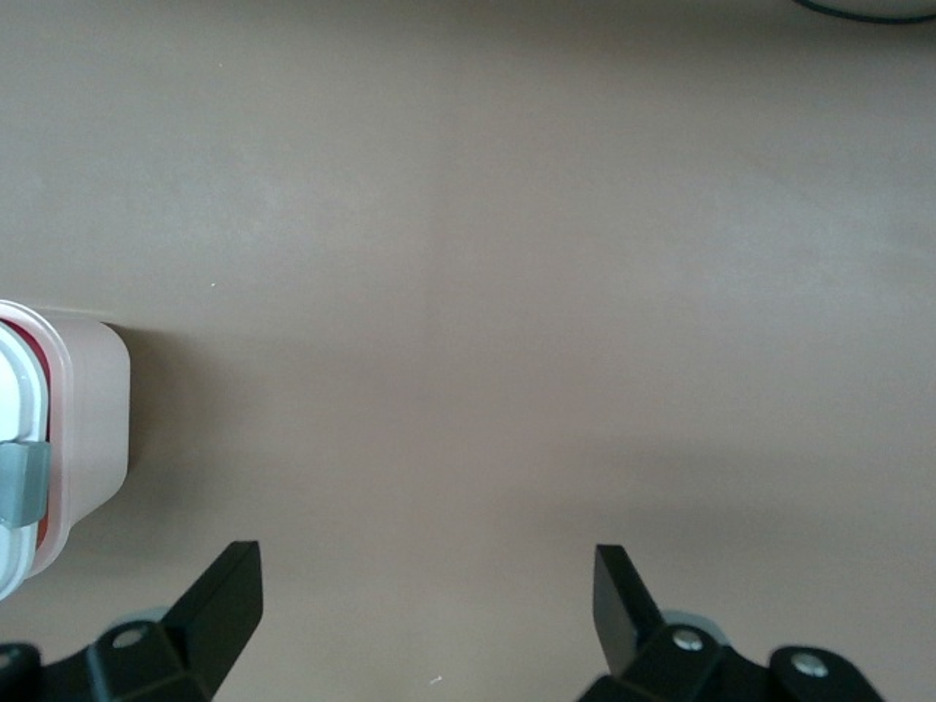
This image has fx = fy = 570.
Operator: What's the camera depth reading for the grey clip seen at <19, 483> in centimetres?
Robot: Around 44.1cm.
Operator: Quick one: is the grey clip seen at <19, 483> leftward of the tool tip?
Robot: yes
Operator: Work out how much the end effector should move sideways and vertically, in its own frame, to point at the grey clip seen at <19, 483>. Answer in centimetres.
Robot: 34.2cm left, 7.4cm down.
